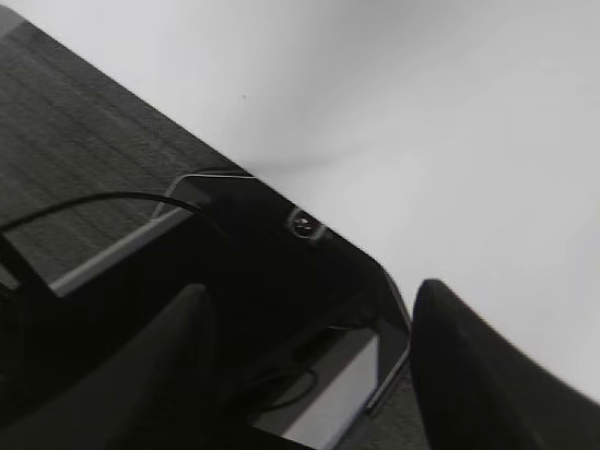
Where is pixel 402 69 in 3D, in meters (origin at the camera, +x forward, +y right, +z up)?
(0.296, 0.057, 0.087)

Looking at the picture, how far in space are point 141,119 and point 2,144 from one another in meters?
0.362

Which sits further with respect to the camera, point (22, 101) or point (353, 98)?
point (22, 101)

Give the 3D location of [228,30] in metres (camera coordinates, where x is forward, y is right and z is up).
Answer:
(0.332, -0.044, 0.120)

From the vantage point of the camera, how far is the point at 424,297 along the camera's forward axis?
107mm

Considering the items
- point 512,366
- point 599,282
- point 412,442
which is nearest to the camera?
point 512,366

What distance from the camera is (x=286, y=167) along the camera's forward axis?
0.313 metres

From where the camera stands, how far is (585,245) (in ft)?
0.866

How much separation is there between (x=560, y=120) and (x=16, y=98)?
1.294m

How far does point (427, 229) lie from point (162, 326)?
211 millimetres

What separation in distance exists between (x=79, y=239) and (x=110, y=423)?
3.951ft

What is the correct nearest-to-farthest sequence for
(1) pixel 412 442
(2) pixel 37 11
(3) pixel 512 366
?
(3) pixel 512 366 → (2) pixel 37 11 → (1) pixel 412 442

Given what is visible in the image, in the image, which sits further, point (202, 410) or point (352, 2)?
point (352, 2)

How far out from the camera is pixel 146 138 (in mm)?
1163

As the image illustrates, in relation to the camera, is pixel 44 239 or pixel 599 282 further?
pixel 44 239

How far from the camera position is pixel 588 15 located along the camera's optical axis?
269 millimetres

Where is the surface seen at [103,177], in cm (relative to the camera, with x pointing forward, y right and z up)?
(118.7, -42.8, 10.4)

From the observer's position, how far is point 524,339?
27.0 centimetres

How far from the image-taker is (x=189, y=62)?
0.338 metres

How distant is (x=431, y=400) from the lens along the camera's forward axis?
0.105 meters

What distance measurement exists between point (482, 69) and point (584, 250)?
0.352ft

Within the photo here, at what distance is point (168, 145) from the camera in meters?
1.146
